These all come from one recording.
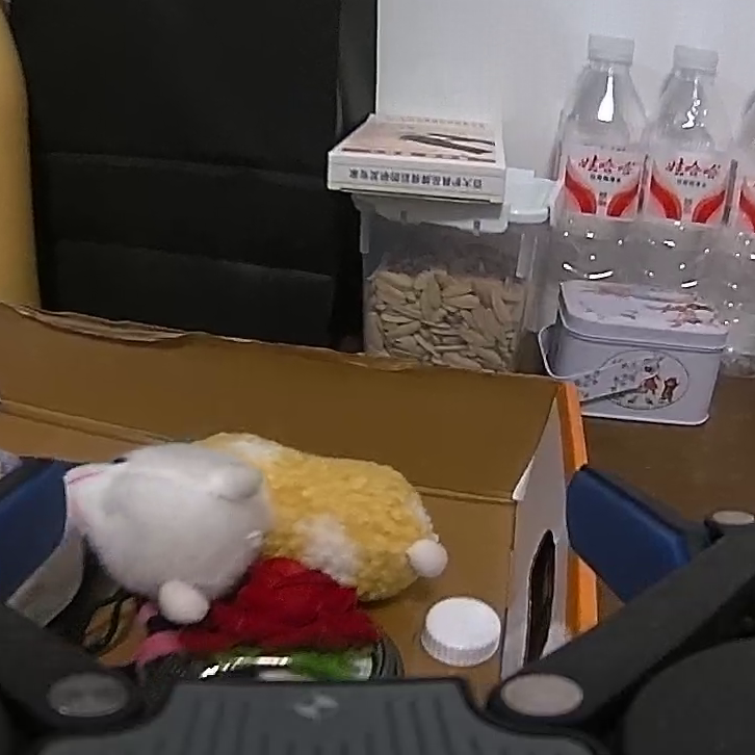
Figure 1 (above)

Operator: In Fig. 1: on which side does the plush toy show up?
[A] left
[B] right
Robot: A
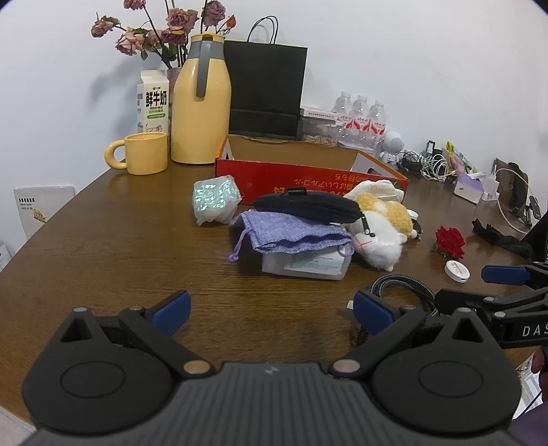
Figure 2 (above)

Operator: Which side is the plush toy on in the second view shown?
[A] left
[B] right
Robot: B
